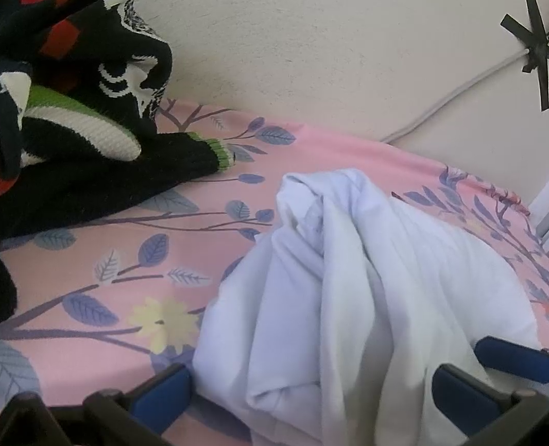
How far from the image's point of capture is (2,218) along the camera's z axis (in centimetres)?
14.9

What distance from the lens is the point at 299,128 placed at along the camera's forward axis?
41.9 cm

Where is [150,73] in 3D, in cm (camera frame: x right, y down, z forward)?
(-9.0, -10.8, 25.1)

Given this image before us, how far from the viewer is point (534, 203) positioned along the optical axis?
24.69 inches

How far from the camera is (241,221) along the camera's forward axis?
10.34 inches

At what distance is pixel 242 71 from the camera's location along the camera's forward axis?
0.365m

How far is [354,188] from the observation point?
0.181 meters

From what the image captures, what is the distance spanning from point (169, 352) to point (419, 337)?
4.17 inches

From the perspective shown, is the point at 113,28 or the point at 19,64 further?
the point at 113,28

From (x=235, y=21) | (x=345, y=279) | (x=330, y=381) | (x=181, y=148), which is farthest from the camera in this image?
(x=235, y=21)

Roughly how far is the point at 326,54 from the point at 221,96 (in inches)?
4.55

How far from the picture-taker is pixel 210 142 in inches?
11.93

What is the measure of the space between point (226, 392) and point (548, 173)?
718 mm

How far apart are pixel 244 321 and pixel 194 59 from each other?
11.36 inches

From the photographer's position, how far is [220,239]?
9.38 inches

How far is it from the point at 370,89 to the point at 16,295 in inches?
15.54

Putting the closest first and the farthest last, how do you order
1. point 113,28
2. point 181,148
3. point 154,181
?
point 113,28 → point 154,181 → point 181,148

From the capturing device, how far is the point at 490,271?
0.223 metres

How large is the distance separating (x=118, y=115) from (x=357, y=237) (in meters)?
0.179

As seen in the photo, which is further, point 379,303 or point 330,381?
point 379,303

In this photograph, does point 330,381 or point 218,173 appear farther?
point 218,173

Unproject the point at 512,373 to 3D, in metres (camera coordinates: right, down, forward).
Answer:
(0.148, 0.090, 0.192)

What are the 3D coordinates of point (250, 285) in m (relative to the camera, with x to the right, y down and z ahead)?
(-0.010, 0.025, 0.152)
